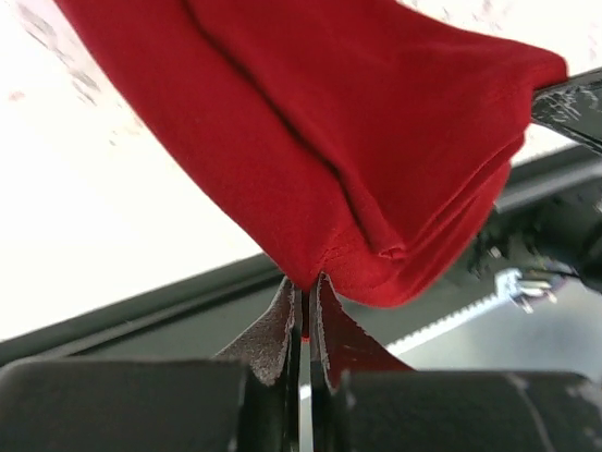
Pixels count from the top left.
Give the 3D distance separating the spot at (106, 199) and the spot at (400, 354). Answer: approx 31.9 cm
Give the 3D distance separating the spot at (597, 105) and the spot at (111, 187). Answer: approx 26.4 cm
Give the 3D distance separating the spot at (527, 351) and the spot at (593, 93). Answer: approx 46.2 cm
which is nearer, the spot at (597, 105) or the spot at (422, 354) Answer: That's the spot at (597, 105).
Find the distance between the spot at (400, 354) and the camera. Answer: Depth: 43.9 cm.
